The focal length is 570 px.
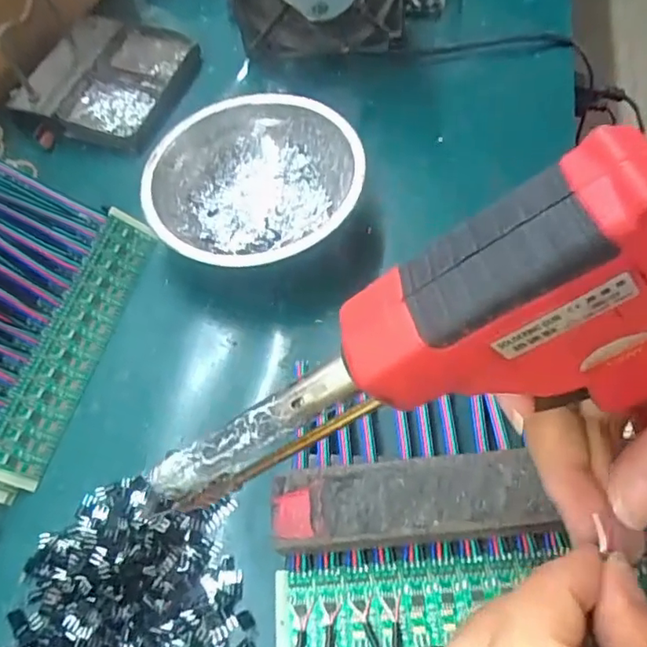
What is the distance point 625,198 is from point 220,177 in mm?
299

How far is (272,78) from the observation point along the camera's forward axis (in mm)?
424

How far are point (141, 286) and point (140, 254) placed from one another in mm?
22

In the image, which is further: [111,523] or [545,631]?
[111,523]

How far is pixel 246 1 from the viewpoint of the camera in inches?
16.02

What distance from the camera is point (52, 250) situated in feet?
1.05

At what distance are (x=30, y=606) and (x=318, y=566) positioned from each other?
13.1cm

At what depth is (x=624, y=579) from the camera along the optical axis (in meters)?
0.16

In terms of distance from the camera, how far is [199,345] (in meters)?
0.32

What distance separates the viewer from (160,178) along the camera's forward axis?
34.1 centimetres

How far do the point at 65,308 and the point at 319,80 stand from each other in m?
0.24

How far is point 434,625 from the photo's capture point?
8.94 inches

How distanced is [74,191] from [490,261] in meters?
0.35

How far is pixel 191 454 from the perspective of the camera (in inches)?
7.06

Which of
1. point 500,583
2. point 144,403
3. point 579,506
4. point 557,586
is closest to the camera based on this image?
point 557,586

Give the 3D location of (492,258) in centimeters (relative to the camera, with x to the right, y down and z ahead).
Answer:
(3.7, -1.4, 12.4)

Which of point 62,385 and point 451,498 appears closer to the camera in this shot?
point 451,498

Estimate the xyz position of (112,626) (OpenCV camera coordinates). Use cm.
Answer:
(-9.1, 13.1, 24.8)

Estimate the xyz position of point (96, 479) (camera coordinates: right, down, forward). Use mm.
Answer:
(-113, 78, 286)

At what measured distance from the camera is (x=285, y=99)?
35.5cm

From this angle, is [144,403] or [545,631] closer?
[545,631]

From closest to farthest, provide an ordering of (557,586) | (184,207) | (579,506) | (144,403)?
(557,586)
(579,506)
(144,403)
(184,207)

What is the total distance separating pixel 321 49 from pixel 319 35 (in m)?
0.01
